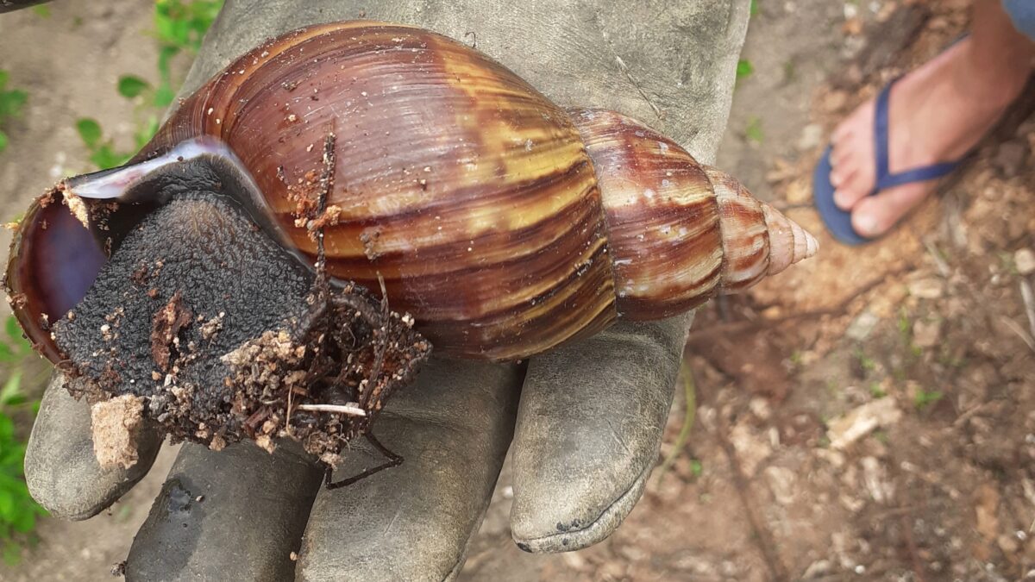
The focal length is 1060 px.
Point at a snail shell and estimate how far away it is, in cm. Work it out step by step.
Pixel: (442, 196)
Edge pixels: (63, 184), (814, 246)
Size in pixels = √((814 − 63)² + (246 − 184)²) = 754 px
True size ≈ 13.5 cm
Distance from the camera = focal length × true size / size in pixels = 1060 × 13.5 / 754 = 19.0 cm
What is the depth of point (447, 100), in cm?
18.5
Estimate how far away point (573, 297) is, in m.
0.198
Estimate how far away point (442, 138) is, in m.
0.183
